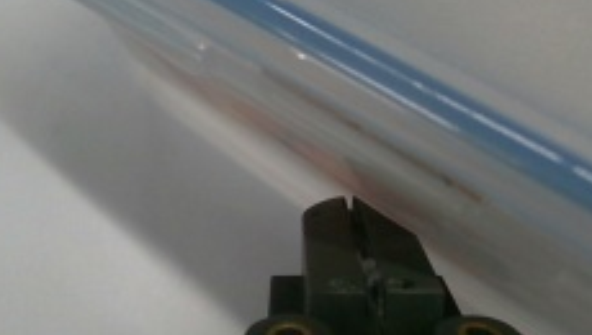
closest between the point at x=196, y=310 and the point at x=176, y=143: The point at x=196, y=310
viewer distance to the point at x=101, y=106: 16 cm
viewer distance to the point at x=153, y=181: 14 cm
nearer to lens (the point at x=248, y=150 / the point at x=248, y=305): The point at x=248, y=305
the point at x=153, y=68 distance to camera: 16 cm
